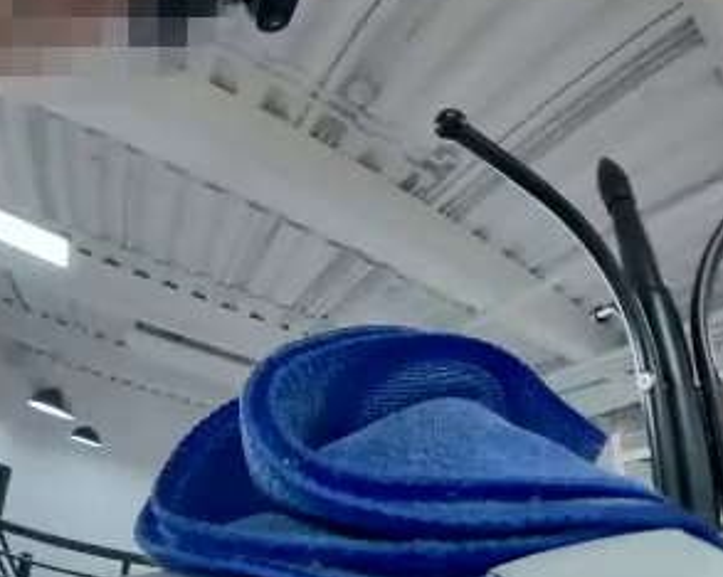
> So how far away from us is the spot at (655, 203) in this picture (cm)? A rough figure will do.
154 centimetres
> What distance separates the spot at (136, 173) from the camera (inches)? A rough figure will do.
79 inches
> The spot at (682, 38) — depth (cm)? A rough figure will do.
94 centimetres
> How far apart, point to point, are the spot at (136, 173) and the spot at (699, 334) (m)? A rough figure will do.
2.44 metres
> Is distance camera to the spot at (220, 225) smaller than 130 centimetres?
No
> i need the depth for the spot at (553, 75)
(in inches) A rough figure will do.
48 inches
